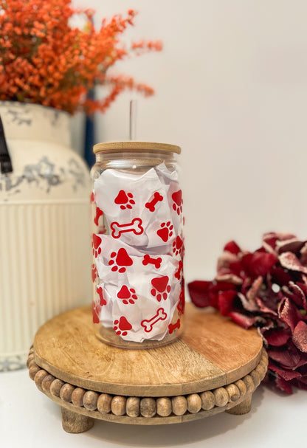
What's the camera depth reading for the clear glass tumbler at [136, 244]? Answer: Roughly 410 mm
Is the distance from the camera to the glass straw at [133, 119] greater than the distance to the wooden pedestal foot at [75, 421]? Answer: Yep
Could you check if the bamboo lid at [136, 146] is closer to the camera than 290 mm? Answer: Nope
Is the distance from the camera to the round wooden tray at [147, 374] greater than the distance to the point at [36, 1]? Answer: Nope
